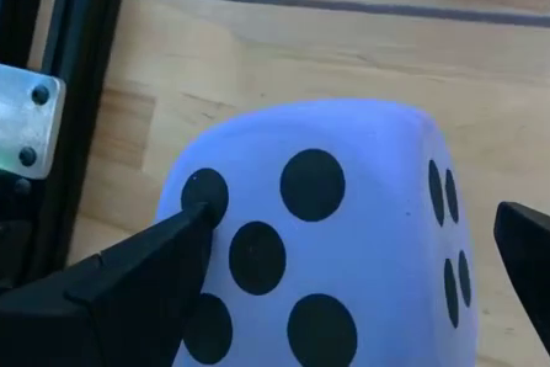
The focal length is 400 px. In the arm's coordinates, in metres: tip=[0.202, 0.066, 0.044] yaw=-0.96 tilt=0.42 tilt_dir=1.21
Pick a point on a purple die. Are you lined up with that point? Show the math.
Purple die: pixel (318, 245)
Spot straight below the gripper: (357, 218)
Gap right in the picture ≈ -0.005 m
Gap up in the picture ≈ -0.002 m
Picture right, in the arm's axes = (cos(yaw), sin(yaw)) = (cos(-0.96), sin(-0.96)) = (0.574, -0.819)
Picture up, in the arm's axes = (-sin(yaw), cos(yaw)) = (0.819, 0.574)
Move = gap right * picture right + gap up * picture up = -0.005 * (0.574, -0.819) + (-0.002) * (0.819, 0.574) = (-0.005, 0.003) m
New position = tip + move = (0.202, 0.066) + (-0.005, 0.003) = (0.197, 0.069) m
Length of the move = sqrt((-0.005)^2 + 0.003^2) = 0.006 m
Lined up (within 0.02 m)? 0.006 < 0.02, so yes
